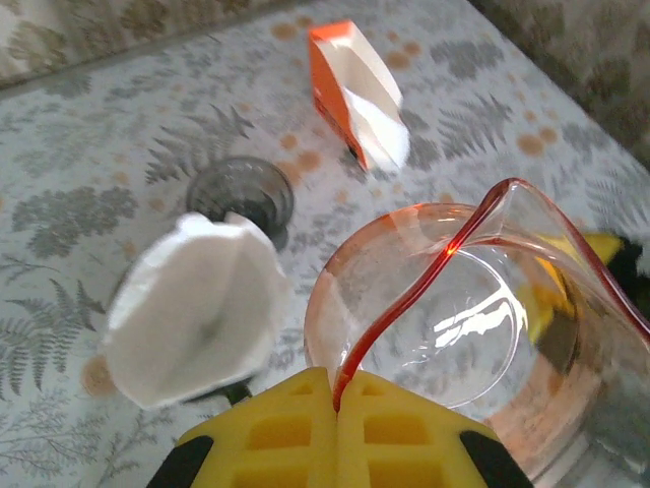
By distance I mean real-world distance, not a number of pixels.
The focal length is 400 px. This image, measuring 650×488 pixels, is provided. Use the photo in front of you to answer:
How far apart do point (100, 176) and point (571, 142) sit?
654 millimetres

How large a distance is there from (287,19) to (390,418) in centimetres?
67.8

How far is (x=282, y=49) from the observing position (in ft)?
1.95

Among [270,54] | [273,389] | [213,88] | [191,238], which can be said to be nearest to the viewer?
[273,389]

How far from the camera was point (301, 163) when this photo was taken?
0.51 metres

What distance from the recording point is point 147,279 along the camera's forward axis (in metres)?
0.23

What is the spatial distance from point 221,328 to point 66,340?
20.9cm

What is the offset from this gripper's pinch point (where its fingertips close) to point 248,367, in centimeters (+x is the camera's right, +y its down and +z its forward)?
(-4.7, 3.5, 13.0)

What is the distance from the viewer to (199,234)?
0.24m

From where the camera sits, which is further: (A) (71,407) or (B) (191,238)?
(A) (71,407)

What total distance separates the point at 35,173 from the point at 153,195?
0.14 m

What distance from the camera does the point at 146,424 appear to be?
37.0 centimetres

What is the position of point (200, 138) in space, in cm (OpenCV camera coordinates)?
(-16.5, -13.7, 50.9)

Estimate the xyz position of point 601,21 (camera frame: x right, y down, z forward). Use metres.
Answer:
(0.419, -0.341, 0.601)

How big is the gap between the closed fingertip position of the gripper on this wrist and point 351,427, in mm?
29

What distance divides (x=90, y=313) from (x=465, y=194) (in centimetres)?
46.6

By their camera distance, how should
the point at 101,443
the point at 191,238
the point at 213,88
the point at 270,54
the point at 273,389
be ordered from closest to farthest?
the point at 273,389 < the point at 191,238 < the point at 101,443 < the point at 213,88 < the point at 270,54

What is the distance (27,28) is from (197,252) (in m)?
0.47

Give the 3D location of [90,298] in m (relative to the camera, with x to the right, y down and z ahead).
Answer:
(-0.249, 0.056, 0.411)

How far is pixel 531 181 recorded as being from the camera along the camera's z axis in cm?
54.9

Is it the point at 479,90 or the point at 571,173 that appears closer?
the point at 571,173

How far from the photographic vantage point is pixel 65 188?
0.46 m

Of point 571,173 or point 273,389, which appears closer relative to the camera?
point 273,389

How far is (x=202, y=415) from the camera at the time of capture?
0.38m

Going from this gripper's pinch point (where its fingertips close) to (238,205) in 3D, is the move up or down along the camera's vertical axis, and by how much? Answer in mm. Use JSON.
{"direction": "up", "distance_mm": 75}

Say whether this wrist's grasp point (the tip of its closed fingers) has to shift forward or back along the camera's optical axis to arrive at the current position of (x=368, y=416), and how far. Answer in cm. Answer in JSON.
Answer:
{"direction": "back", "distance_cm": 2.4}

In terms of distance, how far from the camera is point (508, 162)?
1.830 ft
